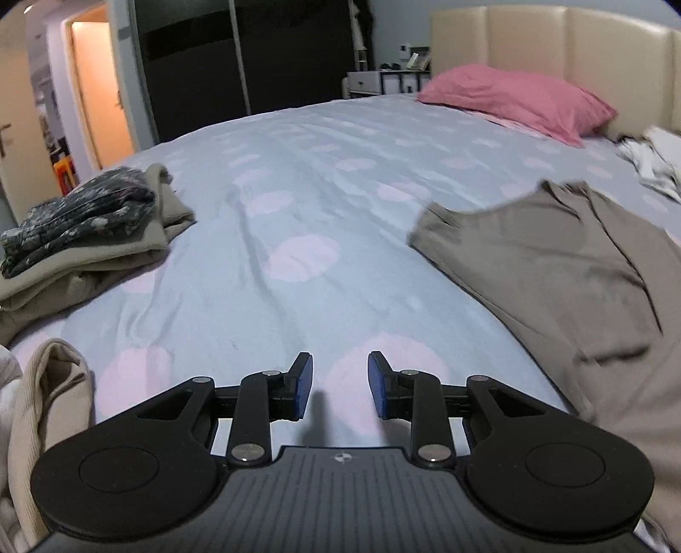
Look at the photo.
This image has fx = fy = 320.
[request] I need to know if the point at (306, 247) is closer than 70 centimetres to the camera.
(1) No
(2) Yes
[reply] (2) Yes
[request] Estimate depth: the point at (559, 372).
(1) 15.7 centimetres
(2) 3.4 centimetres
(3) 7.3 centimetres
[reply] (1) 15.7 centimetres
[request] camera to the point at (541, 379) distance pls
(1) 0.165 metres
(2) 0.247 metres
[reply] (1) 0.165 metres
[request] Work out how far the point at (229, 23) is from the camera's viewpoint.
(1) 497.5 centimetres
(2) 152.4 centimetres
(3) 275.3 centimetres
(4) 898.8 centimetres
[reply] (2) 152.4 centimetres
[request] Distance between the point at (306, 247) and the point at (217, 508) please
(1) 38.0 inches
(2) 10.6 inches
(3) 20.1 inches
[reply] (2) 10.6 inches
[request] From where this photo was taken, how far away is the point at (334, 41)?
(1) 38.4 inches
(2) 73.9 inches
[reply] (2) 73.9 inches
